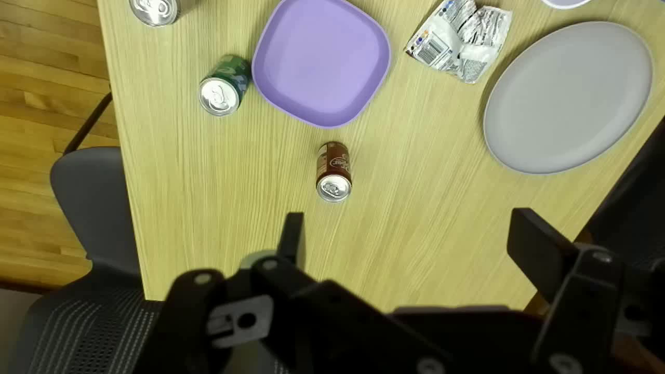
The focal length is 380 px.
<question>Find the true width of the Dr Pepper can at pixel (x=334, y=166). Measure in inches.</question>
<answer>around 2.1 in</answer>
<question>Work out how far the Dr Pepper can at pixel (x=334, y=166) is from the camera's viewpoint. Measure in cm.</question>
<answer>around 59.3 cm</answer>
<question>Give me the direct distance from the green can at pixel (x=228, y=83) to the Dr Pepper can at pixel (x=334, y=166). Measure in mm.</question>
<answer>around 197 mm</answer>
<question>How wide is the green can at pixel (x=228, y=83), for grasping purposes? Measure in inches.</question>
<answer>around 2.1 in</answer>
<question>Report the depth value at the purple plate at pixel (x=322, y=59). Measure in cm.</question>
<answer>around 57.5 cm</answer>
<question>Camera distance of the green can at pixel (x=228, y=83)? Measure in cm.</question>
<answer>around 49.6 cm</answer>
